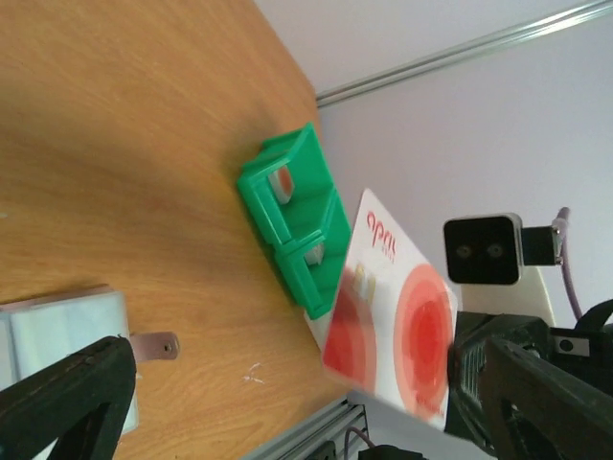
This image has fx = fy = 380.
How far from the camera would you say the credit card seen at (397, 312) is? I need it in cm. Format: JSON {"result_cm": 11.9}
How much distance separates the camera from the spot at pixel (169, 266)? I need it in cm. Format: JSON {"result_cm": 34.2}
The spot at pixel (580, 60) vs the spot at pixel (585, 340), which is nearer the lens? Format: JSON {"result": "spot at pixel (585, 340)"}
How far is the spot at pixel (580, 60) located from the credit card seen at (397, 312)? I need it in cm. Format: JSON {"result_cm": 89.3}
